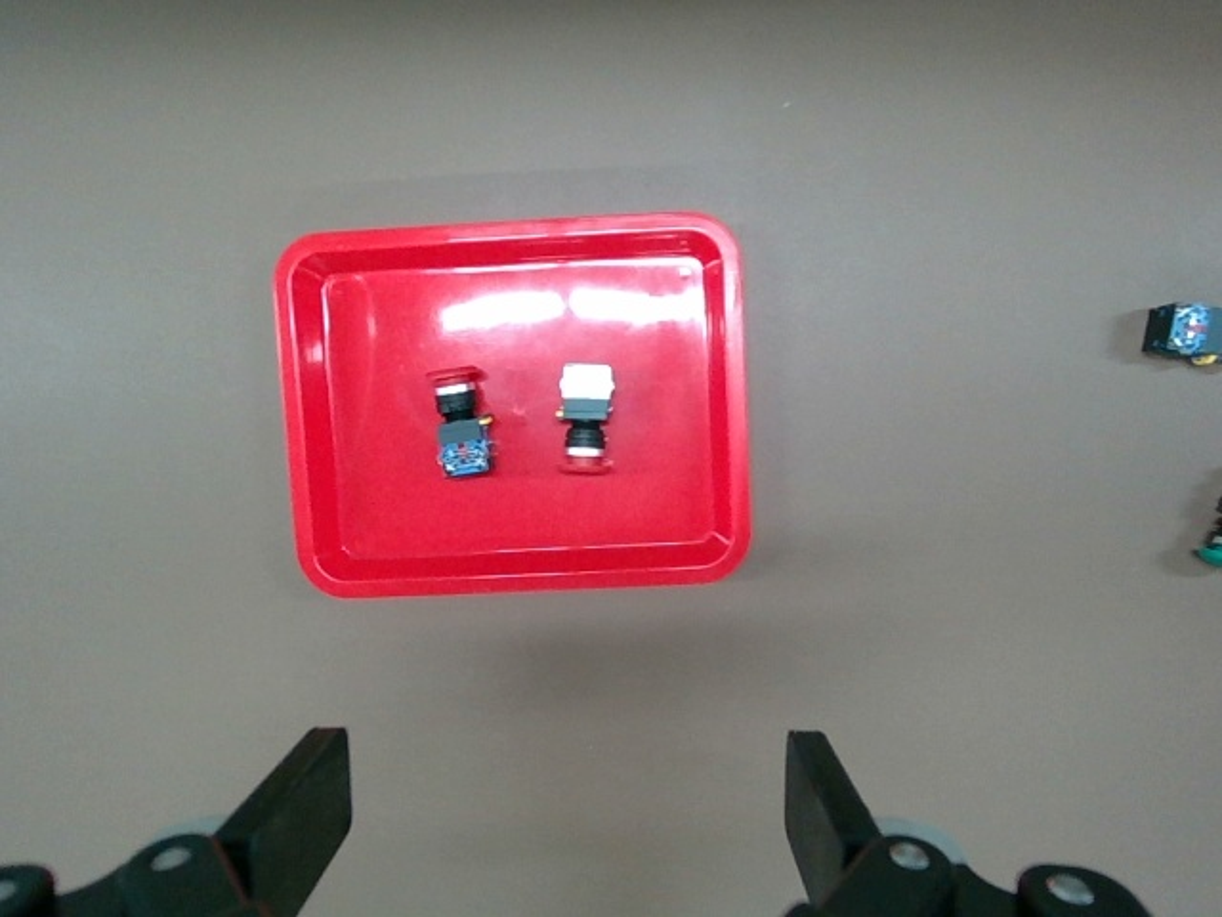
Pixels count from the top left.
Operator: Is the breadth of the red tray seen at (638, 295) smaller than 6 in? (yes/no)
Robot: No
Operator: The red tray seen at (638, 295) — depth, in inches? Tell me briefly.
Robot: In this image, the depth of the red tray seen at (638, 295) is roughly 21.5 in.
